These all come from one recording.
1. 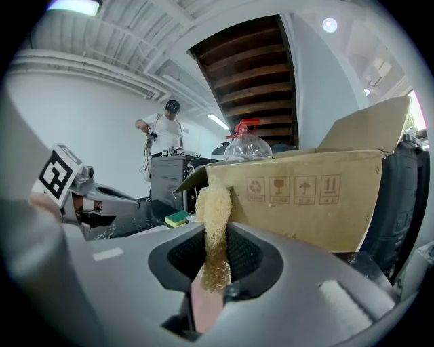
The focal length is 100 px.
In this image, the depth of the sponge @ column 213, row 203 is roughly 9.6 cm.
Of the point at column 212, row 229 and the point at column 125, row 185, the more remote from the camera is the point at column 125, row 185.
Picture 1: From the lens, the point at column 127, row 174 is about 155.9 cm away.
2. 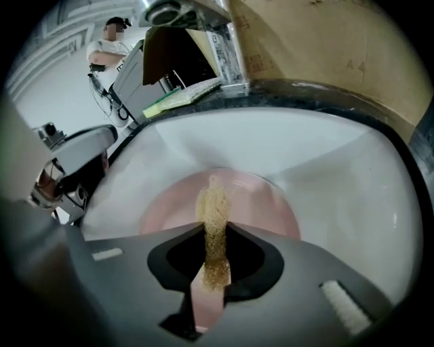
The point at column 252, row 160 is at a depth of 17.1 cm.
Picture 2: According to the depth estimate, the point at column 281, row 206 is 14.6 cm from the camera.
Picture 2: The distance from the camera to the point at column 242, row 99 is 10.2 cm.
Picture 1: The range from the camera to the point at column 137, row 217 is 35.0 cm.
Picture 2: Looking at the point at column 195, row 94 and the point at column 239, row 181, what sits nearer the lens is the point at column 195, row 94.
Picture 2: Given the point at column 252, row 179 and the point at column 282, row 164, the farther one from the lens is the point at column 252, row 179.
